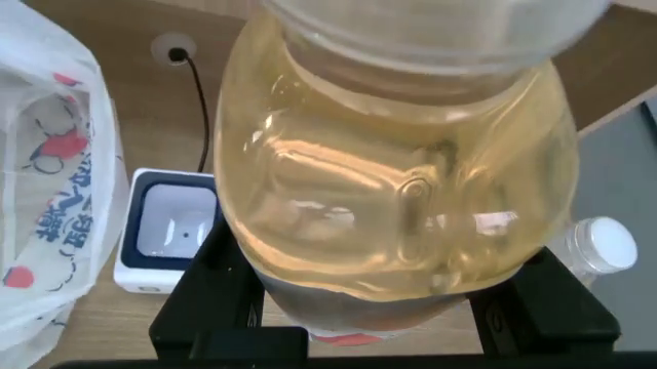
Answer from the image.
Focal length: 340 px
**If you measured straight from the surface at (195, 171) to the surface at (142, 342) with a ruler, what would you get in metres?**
0.200

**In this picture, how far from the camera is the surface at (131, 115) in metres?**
0.434

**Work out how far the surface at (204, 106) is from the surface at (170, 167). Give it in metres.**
0.101

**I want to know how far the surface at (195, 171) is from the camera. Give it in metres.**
0.426

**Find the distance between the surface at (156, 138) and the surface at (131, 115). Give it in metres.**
0.048

